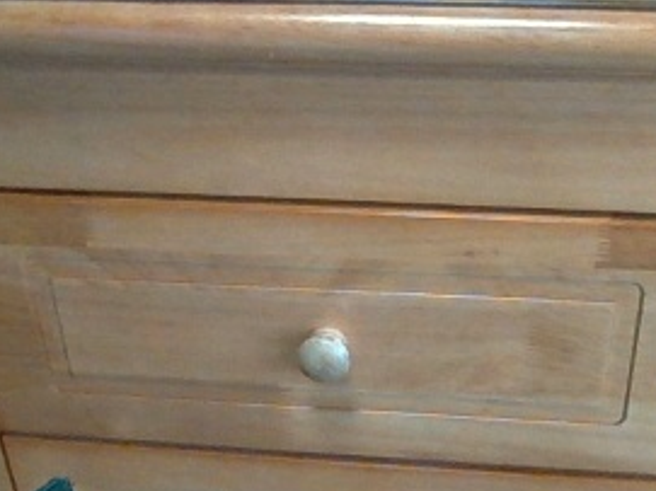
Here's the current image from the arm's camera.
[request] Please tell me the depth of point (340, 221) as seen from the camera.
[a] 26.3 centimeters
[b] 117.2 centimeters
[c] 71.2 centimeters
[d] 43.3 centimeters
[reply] d
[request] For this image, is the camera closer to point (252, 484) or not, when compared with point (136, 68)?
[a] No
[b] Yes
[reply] a
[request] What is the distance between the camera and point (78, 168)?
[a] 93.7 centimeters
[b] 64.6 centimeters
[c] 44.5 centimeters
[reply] c
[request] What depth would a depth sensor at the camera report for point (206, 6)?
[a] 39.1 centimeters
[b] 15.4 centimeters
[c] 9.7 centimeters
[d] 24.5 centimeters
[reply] a
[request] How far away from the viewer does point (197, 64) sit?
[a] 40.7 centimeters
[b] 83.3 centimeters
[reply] a
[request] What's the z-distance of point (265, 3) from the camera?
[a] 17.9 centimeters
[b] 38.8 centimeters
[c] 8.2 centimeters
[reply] b
